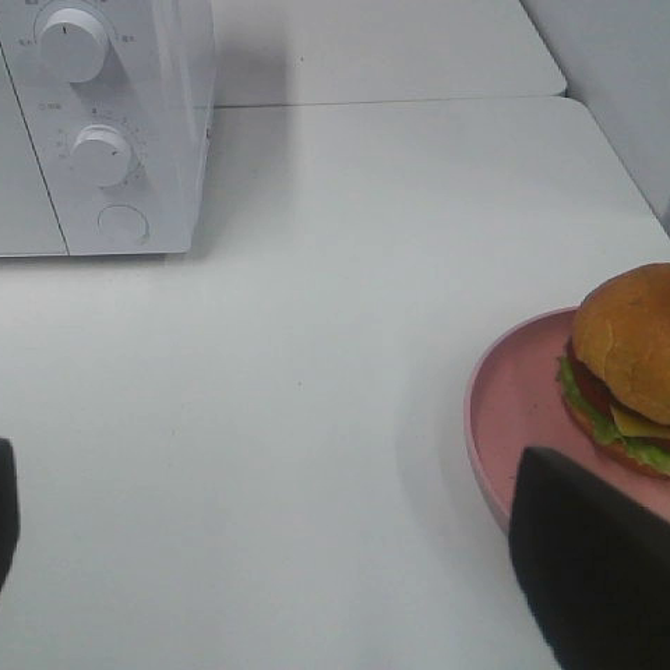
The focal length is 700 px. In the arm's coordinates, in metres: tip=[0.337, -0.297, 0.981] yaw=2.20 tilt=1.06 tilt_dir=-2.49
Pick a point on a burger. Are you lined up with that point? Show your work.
Burger: at (648, 342)
Where the gripper would land if lowered straight down: below the image
Gap right in the image ≈ 0.187 m
Gap up in the image ≈ 0.156 m
Image right, in the arm's axes = (cos(yaw), sin(yaw)) = (cos(2.20), sin(2.20)) = (-0.589, 0.808)
Image up, in the arm's axes = (-sin(yaw), cos(yaw)) = (-0.808, -0.589)
Move = gap right × image right + gap up × image up = 0.187 × (-0.589, 0.808) + 0.156 × (-0.808, -0.589) = (-0.236, 0.059) m
Goal = tip + move = (0.337, -0.297) + (-0.236, 0.059) = (0.101, -0.238) m
Length of the move = √((-0.236)² + 0.059²) = 0.243 m
Lined up (within 0.02 m)? 0.243 ≥ 0.02, so no
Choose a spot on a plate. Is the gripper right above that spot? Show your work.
Plate: at (515, 405)
Where the gripper would land if lowered straight down: below the image
Gap right in the image ≈ 0.147 m
Gap up in the image ≈ 0.173 m
Image right, in the arm's axes = (cos(yaw), sin(yaw)) = (cos(2.20), sin(2.20)) = (-0.589, 0.808)
Image up, in the arm's axes = (-sin(yaw), cos(yaw)) = (-0.808, -0.589)
Move = gap right × image right + gap up × image up = 0.147 × (-0.589, 0.808) + 0.173 × (-0.808, -0.589) = (-0.226, 0.017) m
Goal = tip + move = (0.337, -0.297) + (-0.226, 0.017) = (0.111, -0.280) m
Length of the move = √((-0.226)² + 0.017²) = 0.227 m
Lined up (within 0.02 m)? 0.227 ≥ 0.02, so no
